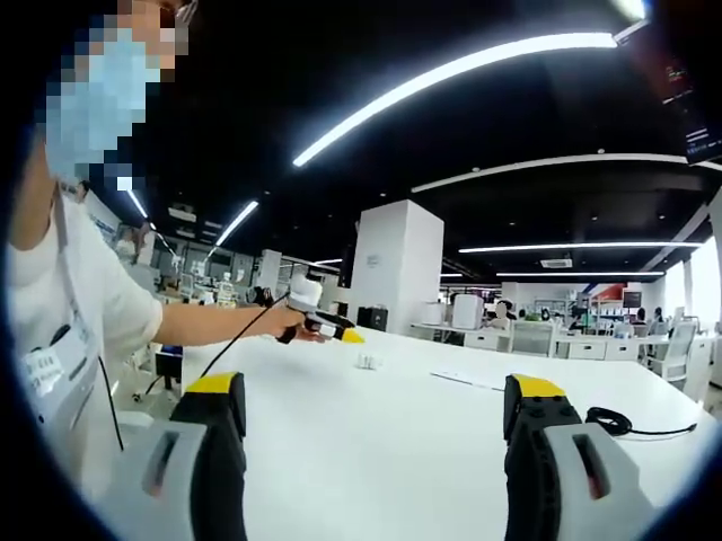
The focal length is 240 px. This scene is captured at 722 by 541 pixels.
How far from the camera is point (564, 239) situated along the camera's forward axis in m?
3.77

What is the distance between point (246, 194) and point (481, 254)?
5.35m

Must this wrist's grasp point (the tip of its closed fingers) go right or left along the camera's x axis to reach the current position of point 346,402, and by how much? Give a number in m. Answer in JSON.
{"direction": "left", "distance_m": 0.056}

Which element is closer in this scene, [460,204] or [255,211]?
[460,204]

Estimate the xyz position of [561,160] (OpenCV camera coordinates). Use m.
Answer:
(2.121, -1.309, 1.836)

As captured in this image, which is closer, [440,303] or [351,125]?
[351,125]

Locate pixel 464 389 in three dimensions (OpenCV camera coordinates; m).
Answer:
(0.203, 0.256, 0.467)

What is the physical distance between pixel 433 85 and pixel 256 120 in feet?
6.92

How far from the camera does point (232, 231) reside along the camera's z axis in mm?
5559

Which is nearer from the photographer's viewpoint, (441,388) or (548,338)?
(441,388)

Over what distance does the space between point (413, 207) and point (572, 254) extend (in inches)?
172.07

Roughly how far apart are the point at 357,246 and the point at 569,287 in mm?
5651

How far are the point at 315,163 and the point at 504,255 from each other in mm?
4758

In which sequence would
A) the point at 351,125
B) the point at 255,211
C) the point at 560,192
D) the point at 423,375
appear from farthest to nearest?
the point at 255,211 → the point at 560,192 → the point at 351,125 → the point at 423,375

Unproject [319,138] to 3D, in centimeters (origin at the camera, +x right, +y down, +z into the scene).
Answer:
(-56.8, -144.8, 215.8)

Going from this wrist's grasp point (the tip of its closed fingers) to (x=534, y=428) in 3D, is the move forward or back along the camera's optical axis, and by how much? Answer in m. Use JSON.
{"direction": "back", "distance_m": 0.068}

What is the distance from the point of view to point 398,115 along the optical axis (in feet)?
6.92

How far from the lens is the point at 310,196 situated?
3.96 metres

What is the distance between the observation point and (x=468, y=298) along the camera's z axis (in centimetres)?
260.4

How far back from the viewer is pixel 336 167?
10.266ft

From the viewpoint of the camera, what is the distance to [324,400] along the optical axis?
0.35 meters

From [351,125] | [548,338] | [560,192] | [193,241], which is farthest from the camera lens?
[193,241]

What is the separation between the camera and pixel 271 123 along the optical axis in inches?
89.42

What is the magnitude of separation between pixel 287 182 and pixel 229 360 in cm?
375.8

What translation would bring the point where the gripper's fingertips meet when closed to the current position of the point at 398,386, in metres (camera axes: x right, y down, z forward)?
(0.042, 0.183, 0.348)

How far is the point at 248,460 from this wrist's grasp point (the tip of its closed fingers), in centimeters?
17.7

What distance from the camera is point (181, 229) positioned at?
16.015 feet
